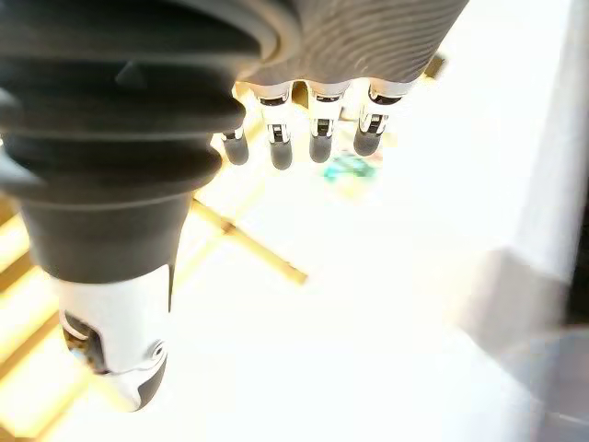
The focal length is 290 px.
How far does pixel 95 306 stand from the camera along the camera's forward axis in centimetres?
8.5

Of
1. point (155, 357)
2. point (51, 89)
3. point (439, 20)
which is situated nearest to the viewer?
point (51, 89)

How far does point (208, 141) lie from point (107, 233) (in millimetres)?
35

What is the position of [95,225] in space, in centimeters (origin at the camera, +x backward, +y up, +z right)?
(-7.2, 0.2, -4.5)

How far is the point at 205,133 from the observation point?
0.233 feet

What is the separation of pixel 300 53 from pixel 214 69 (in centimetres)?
3.2

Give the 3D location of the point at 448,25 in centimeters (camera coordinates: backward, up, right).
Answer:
(-7.9, 5.7, 4.6)

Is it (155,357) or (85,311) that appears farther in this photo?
(155,357)

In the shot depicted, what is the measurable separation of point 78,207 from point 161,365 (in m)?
0.10

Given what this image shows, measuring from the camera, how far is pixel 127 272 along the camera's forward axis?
0.270 feet

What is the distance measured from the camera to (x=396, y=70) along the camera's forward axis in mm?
94

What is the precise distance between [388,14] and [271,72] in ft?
0.13

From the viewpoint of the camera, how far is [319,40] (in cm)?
8.0

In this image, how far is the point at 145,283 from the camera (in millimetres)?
88

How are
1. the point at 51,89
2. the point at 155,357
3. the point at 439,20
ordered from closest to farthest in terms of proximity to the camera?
1. the point at 51,89
2. the point at 439,20
3. the point at 155,357

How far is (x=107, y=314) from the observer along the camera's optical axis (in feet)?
0.29

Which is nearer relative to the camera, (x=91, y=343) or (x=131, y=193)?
(x=131, y=193)

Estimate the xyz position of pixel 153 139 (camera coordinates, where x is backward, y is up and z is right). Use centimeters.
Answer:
(-6.4, 2.1, -2.8)

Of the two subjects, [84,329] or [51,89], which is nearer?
[51,89]

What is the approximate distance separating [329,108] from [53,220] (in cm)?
12.9

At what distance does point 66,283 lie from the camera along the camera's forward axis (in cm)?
8.2

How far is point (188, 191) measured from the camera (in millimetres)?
76
